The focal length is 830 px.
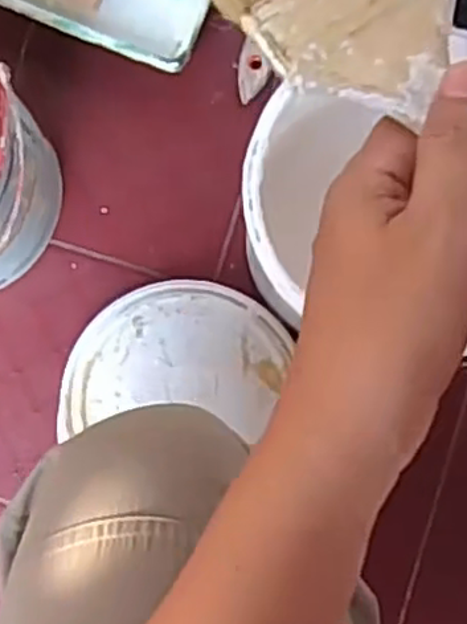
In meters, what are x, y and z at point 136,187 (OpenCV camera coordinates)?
(-0.075, -0.096, 0.631)

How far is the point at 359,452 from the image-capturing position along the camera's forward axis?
0.859ft

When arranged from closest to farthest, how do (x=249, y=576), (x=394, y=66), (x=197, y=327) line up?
(x=249, y=576), (x=394, y=66), (x=197, y=327)

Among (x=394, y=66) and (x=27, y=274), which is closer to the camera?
(x=394, y=66)

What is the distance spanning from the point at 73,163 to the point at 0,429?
8.44 inches

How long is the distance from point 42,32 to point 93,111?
0.070 meters

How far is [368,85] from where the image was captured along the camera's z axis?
293 mm

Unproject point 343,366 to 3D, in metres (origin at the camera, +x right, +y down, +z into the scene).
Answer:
(0.034, 0.017, 0.264)

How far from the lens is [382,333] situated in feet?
0.846

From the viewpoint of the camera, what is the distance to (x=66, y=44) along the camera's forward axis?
0.605 metres

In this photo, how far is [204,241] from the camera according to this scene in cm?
63.4

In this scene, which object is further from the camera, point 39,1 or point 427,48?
point 39,1

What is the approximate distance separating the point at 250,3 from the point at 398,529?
437 millimetres

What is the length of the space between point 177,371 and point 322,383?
14.01 inches

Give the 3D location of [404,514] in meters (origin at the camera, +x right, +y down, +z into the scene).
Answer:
(0.124, 0.148, 0.625)

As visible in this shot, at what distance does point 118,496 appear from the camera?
1.236ft

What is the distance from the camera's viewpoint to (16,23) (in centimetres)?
60.9

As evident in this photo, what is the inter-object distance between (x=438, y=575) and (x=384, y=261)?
0.429 metres

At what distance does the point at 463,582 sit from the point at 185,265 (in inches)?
12.12

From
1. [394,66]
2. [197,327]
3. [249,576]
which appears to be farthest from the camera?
[197,327]

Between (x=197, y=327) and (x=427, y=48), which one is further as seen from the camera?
(x=197, y=327)

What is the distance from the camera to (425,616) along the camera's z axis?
61.9 centimetres

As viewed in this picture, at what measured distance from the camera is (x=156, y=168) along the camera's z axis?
0.627 metres
